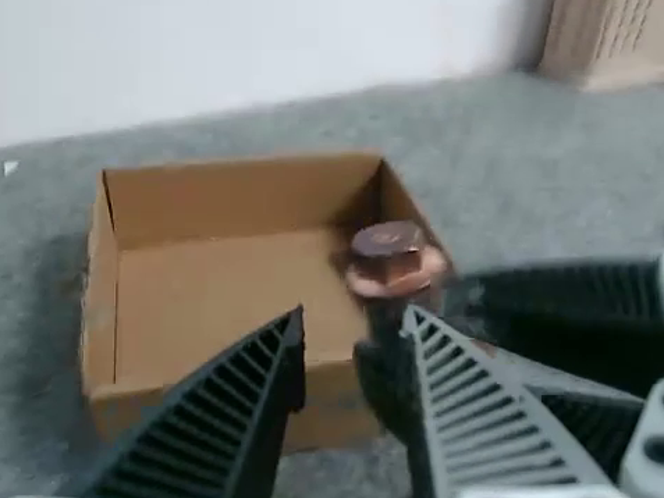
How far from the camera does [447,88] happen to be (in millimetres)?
568

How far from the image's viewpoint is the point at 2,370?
281 millimetres

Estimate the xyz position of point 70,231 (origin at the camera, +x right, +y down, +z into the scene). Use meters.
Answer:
(-0.150, -0.010, 0.364)

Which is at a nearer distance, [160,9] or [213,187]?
[213,187]

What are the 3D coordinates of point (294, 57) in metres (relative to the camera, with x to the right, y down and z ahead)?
(-0.030, -0.154, 0.500)

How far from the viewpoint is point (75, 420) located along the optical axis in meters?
0.262

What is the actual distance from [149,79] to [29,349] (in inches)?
9.21

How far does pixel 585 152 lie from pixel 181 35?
316 mm

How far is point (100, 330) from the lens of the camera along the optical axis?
26.0 cm

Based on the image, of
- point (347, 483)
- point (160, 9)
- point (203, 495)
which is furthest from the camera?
point (160, 9)

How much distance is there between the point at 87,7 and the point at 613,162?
0.389 metres

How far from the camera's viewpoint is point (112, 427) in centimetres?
22.0

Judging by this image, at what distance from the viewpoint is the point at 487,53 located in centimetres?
59.7

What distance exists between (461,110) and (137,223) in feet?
1.001

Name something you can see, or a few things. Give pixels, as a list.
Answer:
- bolt [386,259]

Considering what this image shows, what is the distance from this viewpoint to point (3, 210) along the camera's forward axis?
0.375 metres

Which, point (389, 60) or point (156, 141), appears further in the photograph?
point (389, 60)

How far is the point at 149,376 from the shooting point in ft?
0.909
